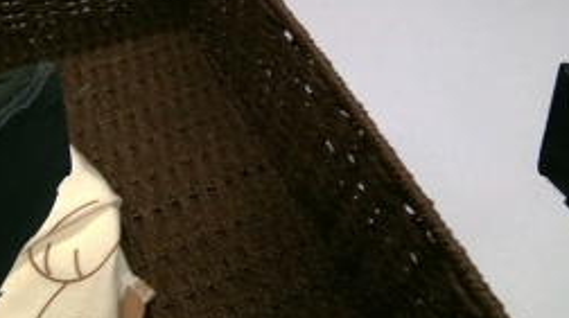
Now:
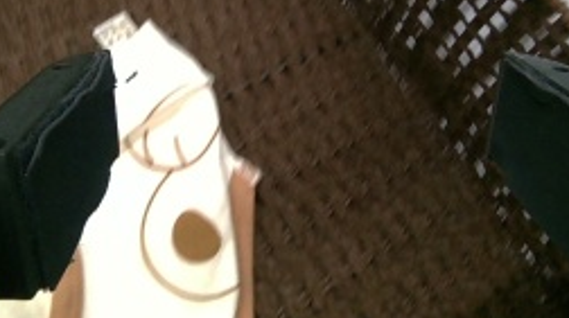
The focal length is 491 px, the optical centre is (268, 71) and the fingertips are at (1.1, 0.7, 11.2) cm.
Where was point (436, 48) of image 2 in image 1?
[316, 181]
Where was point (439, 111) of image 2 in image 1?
[325, 240]
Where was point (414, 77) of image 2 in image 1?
[305, 208]
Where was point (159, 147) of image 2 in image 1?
[58, 259]
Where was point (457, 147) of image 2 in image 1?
[343, 274]
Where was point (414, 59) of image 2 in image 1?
[304, 191]
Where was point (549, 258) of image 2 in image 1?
out of view
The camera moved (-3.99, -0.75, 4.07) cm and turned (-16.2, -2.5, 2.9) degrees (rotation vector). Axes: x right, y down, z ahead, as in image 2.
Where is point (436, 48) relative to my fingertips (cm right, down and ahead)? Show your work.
In image 1: (316, 181)
Lens distortion: small
Corrected for the turn = (316, 181) rotated by (16.2, 2.5, -2.9) degrees = (339, 38)
Parallax in x = 339 - 436 = -97 px
Pixels from centre = 339 - 268 = 71 px
Depth = (focal length * move right - pixels from centre * move ahead) / parallax = (491 * (-3.99) - 71 * 4.07) / (-97) = (-1959.09 - 288.97) / (-97) = -2248.06 / (-97) = 23.2 cm
Right of the camera = (x - centre x) * depth / focal length = (436 - 268) * 23.2 / 491 = 7.9 cm
Down from the camera = (y - centre y) * depth / focal length = (48 - 71) * 23.2 / 491 = -1.1 cm
From the fingertips = (right, down, depth) - fingertips = (7.9, -1.1, 23.2) - (1.1, 0.7, 11.2) = (6.8, -1.8, 12.0) cm
Between the fingers? no
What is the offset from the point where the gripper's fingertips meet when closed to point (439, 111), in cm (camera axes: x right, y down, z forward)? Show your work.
In image 1: (325, 240)
Lens distortion: small
Corrected for the turn = (325, 240) rotated by (16.2, 2.5, -2.9) degrees = (348, 92)
Parallax in x = 348 - 439 = -91 px
Pixels from centre = 348 - 268 = 80 px
Depth = (focal length * move right - pixels from centre * move ahead) / parallax = (491 * (-3.99) - 80 * 4.07) / (-91) = (-1959.09 - 325.6) / (-91) = -2284.69 / (-91) = 25.1 cm
Right of the camera = (x - centre x) * depth / focal length = (439 - 268) * 25.1 / 491 = 8.7 cm
Down from the camera = (y - centre y) * depth / focal length = (111 - 71) * 25.1 / 491 = 2.0 cm
From the fingertips = (right, down, depth) - fingertips = (8.7, 2.0, 25.1) - (1.1, 0.7, 11.2) = (7.6, 1.3, 13.9) cm
Between the fingers? no
